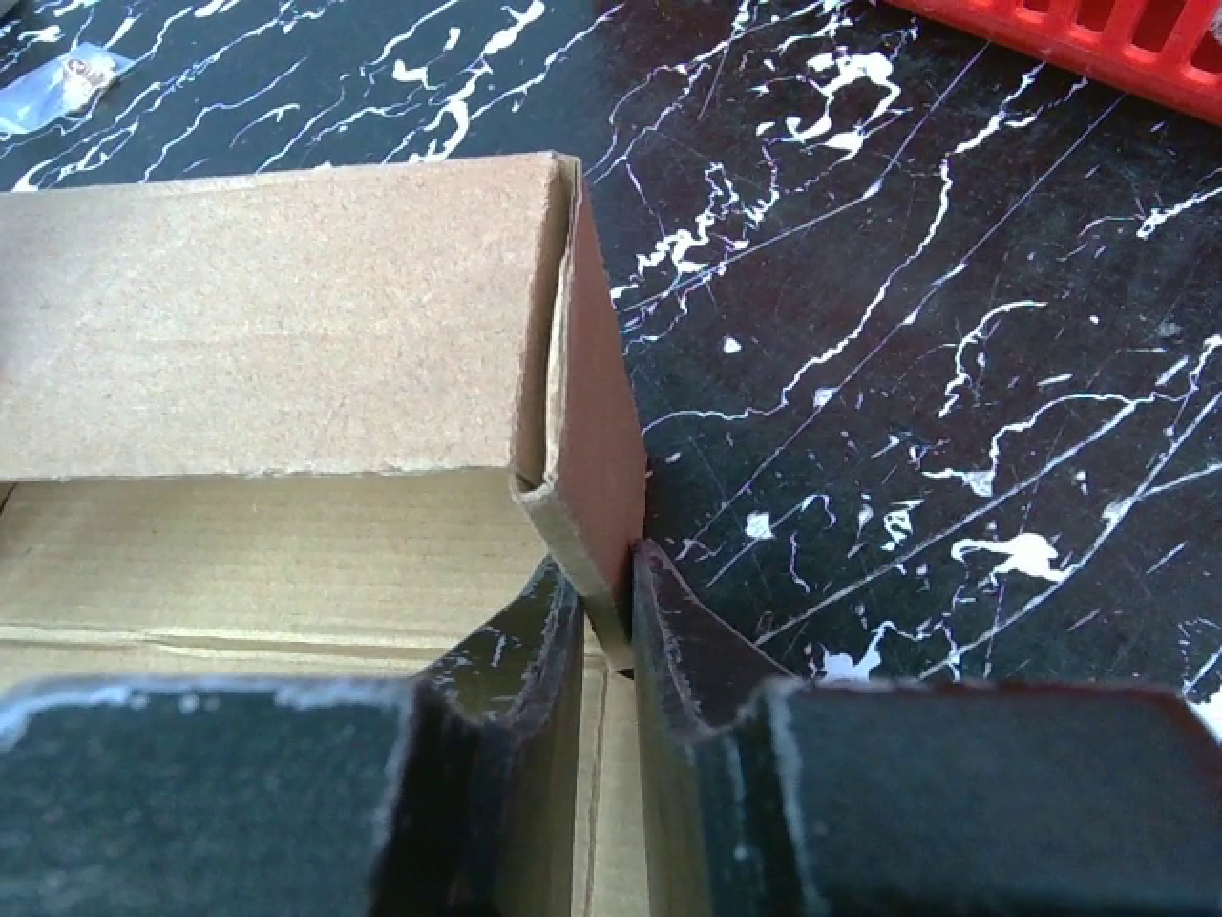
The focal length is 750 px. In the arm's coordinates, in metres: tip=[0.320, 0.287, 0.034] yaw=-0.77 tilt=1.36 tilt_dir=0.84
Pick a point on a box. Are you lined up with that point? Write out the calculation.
Box: pixel (312, 405)
Spot straight below the gripper: (609, 564)
Offset right in the image ≈ -0.022 m
Offset up in the image ≈ -0.005 m, after correcting for the viewing angle (in raw pixels, the point is above the landing spot)
Image right, in the arm's axes = (cos(yaw), sin(yaw)) = (cos(-0.77), sin(-0.77)) = (0.718, -0.696)
Image up, in the arm's axes = (-sin(yaw), cos(yaw)) = (0.696, 0.718)
Move = offset right * image right + offset up * image up = -0.022 * (0.718, -0.696) + (-0.005) * (0.696, 0.718) = (-0.019, 0.012) m
Target = tip + move = (0.320, 0.287) + (-0.019, 0.012) = (0.301, 0.299) m
Distance to move = sqrt((-0.019)^2 + 0.012^2) = 0.022 m
Lined up (within 0.02 m)? 0.022 >= 0.02, so no
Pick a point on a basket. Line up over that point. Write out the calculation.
Basket: pixel (1156, 48)
Spot straight below the gripper: (609, 564)
Offset right in the image ≈ 0.135 m
Offset up in the image ≈ 0.118 m
Image right, in the arm's axes = (cos(yaw), sin(yaw)) = (cos(-0.77), sin(-0.77)) = (0.718, -0.696)
Image up, in the arm's axes = (-sin(yaw), cos(yaw)) = (0.696, 0.718)
Move = offset right * image right + offset up * image up = 0.135 * (0.718, -0.696) + 0.118 * (0.696, 0.718) = (0.179, -0.009) m
Target = tip + move = (0.320, 0.287) + (0.179, -0.009) = (0.499, 0.278) m
Distance to move = sqrt(0.179^2 + (-0.009)^2) = 0.179 m
Already lined up (within 0.02 m)? 0.179 >= 0.02, so no
